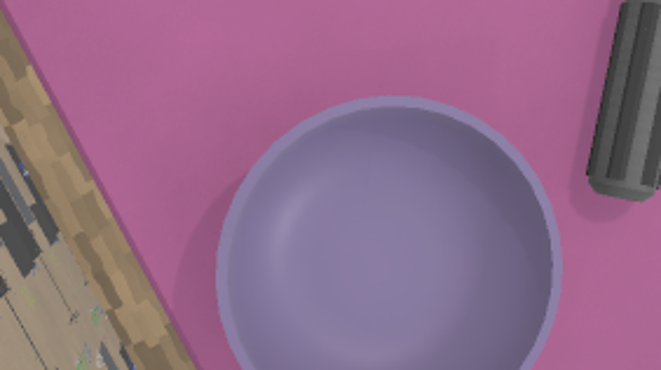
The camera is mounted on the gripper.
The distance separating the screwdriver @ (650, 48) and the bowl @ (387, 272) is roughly 4.1 in.
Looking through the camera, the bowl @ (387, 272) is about 13.4 in away.
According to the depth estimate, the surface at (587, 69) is 13.9 in from the camera.
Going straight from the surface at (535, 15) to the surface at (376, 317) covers 4.2 in.
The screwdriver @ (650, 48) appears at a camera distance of 13.1 in.
